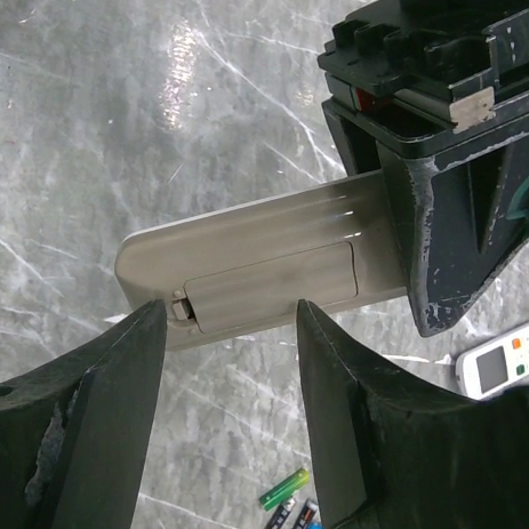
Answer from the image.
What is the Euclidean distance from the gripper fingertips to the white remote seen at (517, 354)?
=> 38.8 cm
